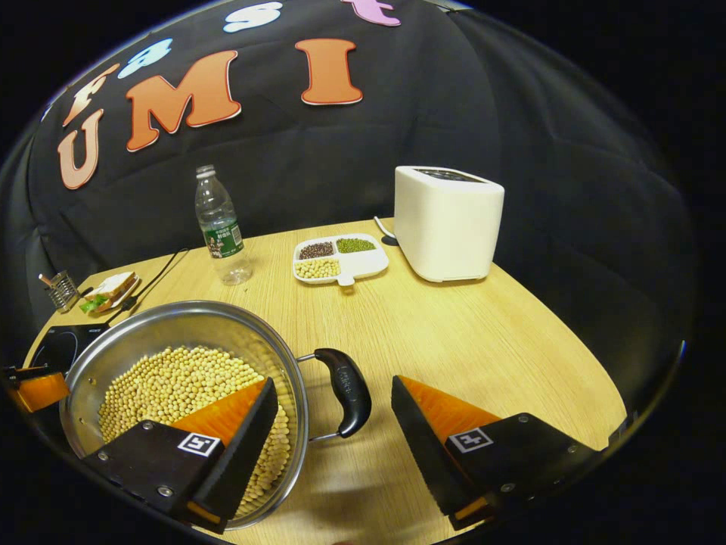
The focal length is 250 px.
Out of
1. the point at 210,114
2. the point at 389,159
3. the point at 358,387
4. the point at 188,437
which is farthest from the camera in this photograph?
the point at 389,159

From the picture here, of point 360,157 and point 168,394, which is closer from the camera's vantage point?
point 168,394

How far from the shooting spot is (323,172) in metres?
0.57

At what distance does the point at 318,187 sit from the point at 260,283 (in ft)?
1.19

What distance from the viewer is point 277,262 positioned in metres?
0.43

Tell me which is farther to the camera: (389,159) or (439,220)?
(389,159)

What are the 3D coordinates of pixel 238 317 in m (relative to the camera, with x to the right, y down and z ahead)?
(-0.107, 0.044, 0.185)

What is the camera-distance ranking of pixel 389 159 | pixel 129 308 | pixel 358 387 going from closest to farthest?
pixel 358 387
pixel 129 308
pixel 389 159

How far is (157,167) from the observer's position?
404 mm

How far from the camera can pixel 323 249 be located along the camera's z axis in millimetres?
425

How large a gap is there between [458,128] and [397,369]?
0.73m

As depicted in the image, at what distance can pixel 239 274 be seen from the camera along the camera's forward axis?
1.176 ft

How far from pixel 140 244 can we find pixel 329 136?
0.68m

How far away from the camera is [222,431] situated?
0.232 feet

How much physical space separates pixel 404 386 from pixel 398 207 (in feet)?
1.18

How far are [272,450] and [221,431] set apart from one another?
0.08m

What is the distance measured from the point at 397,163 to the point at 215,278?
0.55 metres

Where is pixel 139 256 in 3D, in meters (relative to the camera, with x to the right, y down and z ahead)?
(-0.711, -0.068, 0.526)

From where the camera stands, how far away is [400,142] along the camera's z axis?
22.28 inches

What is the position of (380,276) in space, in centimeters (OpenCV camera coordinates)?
(2.6, 0.7, 36.5)

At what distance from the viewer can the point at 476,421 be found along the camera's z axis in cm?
8.3

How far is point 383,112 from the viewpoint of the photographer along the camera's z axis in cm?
50.5

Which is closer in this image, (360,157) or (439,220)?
(439,220)
